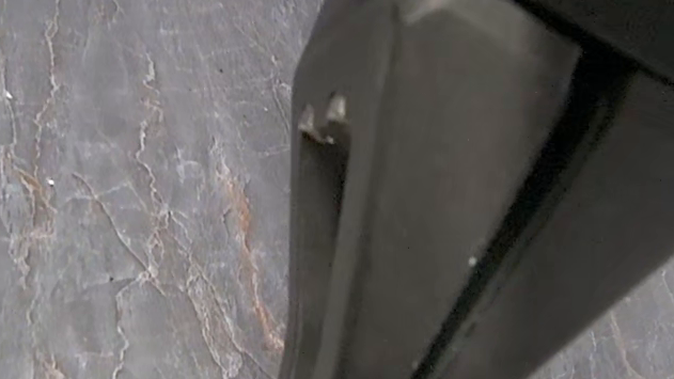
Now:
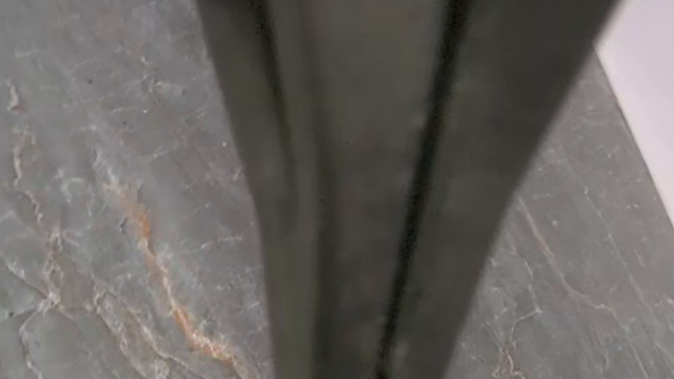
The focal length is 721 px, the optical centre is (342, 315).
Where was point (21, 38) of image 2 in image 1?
[167, 16]
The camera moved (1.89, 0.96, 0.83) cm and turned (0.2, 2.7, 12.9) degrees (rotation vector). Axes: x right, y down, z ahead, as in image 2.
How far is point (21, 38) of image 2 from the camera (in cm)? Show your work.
Match in image 1: (167, 16)
Lens distortion: small, but non-square pixels can throw off triangulation
Estimated depth ≈ 30.9 cm
